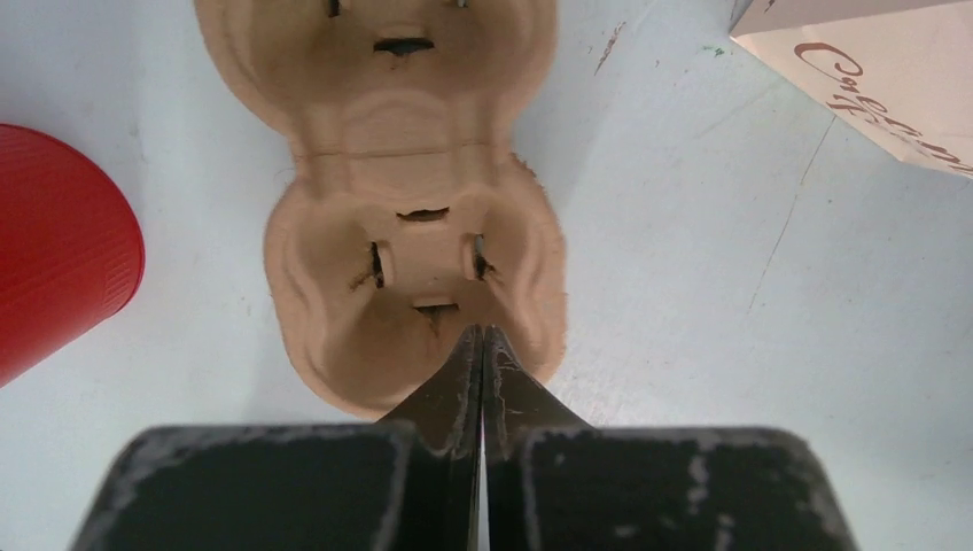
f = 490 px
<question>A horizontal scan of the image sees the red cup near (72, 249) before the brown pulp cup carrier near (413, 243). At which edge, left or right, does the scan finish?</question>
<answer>right</answer>
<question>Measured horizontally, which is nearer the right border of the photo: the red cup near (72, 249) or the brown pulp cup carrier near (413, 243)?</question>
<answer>the brown pulp cup carrier</answer>
